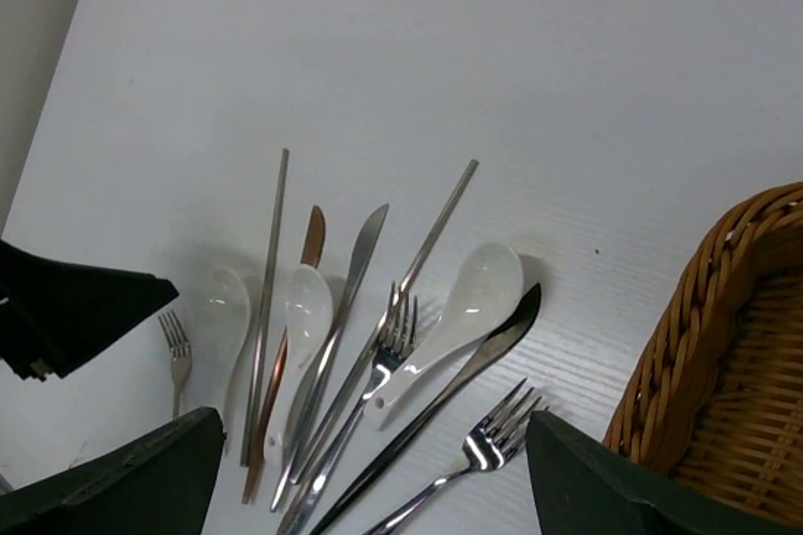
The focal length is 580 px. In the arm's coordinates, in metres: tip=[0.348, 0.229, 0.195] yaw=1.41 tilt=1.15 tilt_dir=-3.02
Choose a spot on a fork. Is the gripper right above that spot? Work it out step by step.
Fork: pixel (493, 443)
Spot straight below the gripper: (563, 442)
Gap right in the image ≈ -0.037 m
Gap up in the image ≈ 0.000 m
Image right, in the arm's axes = (cos(yaw), sin(yaw)) = (cos(1.41), sin(1.41)) = (0.160, 0.987)
Image up, in the arm's axes = (-sin(yaw), cos(yaw)) = (-0.987, 0.160)
Move = gap right × image right + gap up × image up = -0.037 × (0.160, 0.987) + 0.000 × (-0.987, 0.160) = (-0.006, -0.037) m
New position = tip + move = (0.348, 0.229) + (-0.006, -0.037) = (0.342, 0.192) m
Distance to move = √((-0.006)² + (-0.037)²) = 0.037 m
Lined up (within 0.02 m)? 0.037 ≥ 0.02, so no
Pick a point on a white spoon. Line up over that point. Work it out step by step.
White spoon: pixel (484, 299)
Spot straight below the gripper: (563, 442)
Gap right in the image ≈ -0.036 m
Gap up in the image ≈ 0.077 m
Image right, in the arm's axes = (cos(yaw), sin(yaw)) = (cos(1.41), sin(1.41)) = (0.160, 0.987)
Image up, in the arm's axes = (-sin(yaw), cos(yaw)) = (-0.987, 0.160)
Move = gap right × image right + gap up × image up = -0.036 × (0.160, 0.987) + 0.077 × (-0.987, 0.160) = (-0.082, -0.023) m
New position = tip + move = (0.348, 0.229) + (-0.082, -0.023) = (0.266, 0.206) m
Distance to move = √((-0.082)² + (-0.023)²) = 0.085 m
Lined up to begin with (within 0.02 m)? 0.085 ≥ 0.02, so no
